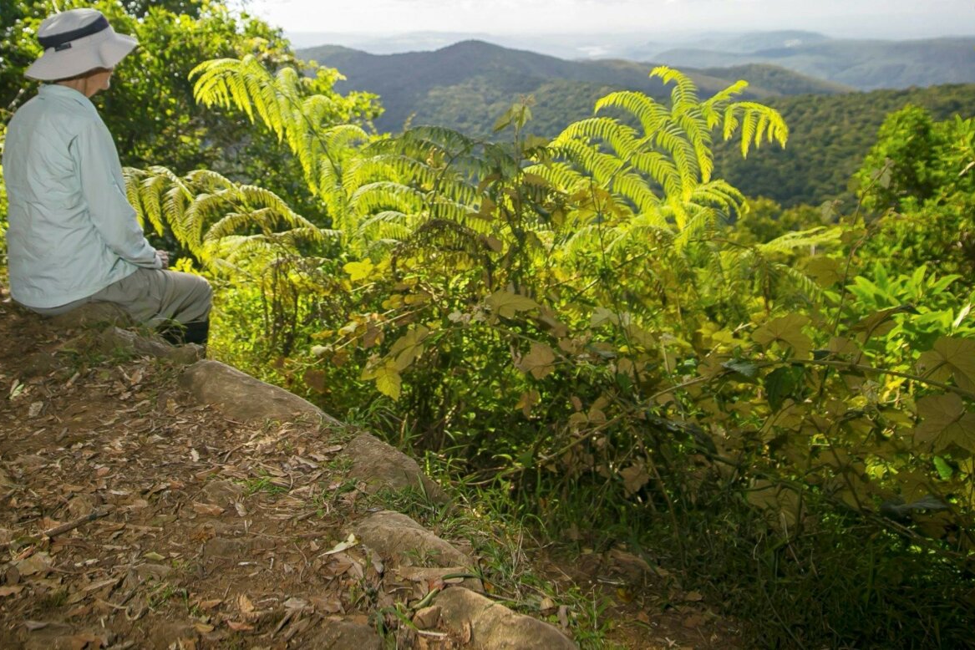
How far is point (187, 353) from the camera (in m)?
3.395
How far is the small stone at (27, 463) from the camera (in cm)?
260.0
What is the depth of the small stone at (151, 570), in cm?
208.0
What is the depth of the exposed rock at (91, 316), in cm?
366.0
